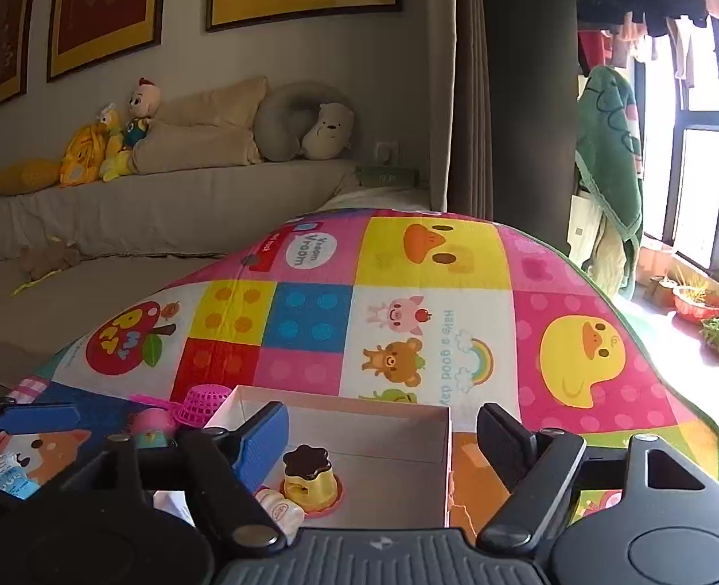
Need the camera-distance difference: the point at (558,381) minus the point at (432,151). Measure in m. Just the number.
-0.394
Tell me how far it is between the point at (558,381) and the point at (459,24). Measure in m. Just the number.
0.689
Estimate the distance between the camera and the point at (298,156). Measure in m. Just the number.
1.263
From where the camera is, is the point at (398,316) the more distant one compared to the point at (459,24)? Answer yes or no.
no
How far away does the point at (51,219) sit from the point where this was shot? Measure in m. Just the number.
1.377
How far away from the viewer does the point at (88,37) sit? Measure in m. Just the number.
1.328
